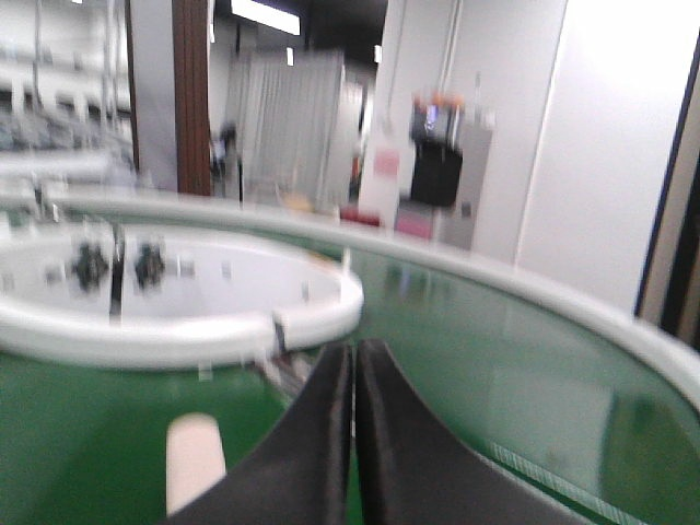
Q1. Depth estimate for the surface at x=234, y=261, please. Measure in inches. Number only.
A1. 46

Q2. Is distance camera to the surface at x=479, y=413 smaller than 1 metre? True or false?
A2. true

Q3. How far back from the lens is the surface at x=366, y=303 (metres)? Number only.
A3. 1.03

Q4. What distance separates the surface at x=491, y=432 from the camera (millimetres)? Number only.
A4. 602

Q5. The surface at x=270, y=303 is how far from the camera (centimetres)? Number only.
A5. 112

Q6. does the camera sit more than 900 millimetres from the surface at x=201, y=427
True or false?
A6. false

